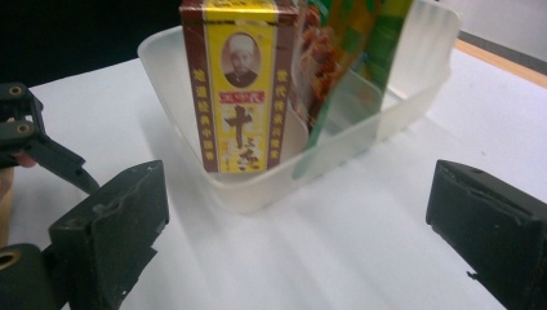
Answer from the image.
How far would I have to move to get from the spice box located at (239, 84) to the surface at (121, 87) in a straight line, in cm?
Around 25.1 centimetres.

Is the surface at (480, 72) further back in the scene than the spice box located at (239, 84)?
Yes

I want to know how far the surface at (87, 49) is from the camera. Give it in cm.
Its depth is about 100.7 centimetres.

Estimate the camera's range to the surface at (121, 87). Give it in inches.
Its depth is about 13.7 inches.

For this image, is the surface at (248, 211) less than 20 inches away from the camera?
Yes

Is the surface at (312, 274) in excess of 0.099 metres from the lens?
Yes

